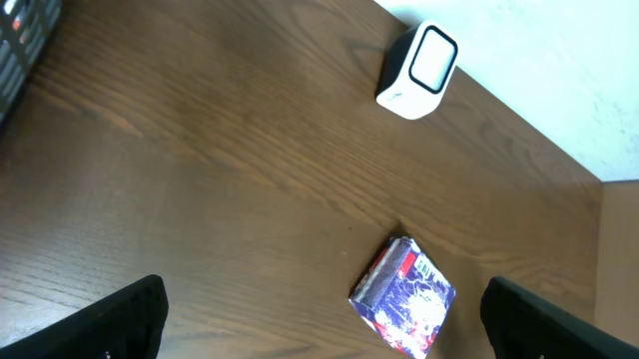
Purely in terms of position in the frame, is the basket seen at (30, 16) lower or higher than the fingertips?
In the frame, the basket seen at (30, 16) appears higher than the fingertips.
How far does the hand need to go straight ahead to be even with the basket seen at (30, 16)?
The forward distance from the fingertips along the gripper's axis to the basket seen at (30, 16) is 0.224 metres.
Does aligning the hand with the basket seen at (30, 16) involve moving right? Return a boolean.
False
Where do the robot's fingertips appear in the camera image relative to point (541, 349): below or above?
In the camera image, the robot's fingertips are above point (541, 349).
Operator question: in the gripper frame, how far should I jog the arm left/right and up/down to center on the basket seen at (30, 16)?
The in-plane displacement from the gripper axis to the basket seen at (30, 16) amounts to 0.239 metres left and 0.077 metres up.
